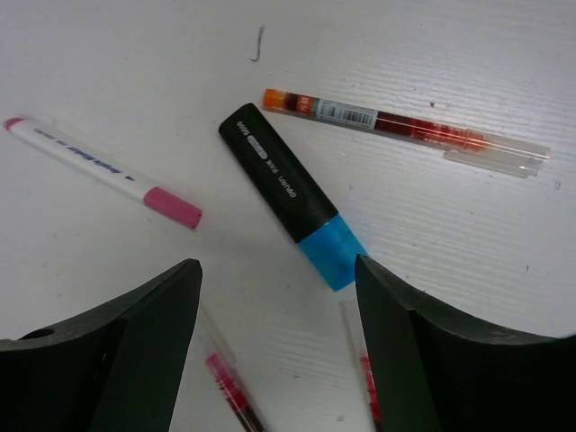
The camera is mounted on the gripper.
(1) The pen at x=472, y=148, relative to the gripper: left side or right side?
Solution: right
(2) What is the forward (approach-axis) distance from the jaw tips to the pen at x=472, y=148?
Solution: about 6 centimetres
